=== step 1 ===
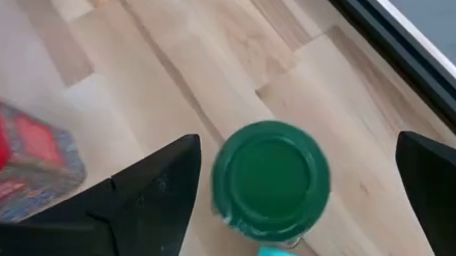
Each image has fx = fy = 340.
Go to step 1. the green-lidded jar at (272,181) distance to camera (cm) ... 12
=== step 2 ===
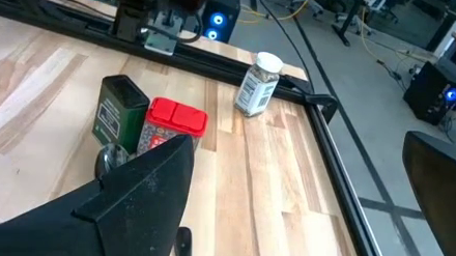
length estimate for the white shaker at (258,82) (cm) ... 11
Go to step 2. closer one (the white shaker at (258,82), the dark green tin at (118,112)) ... dark green tin
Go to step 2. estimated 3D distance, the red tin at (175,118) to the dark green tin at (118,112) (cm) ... 6
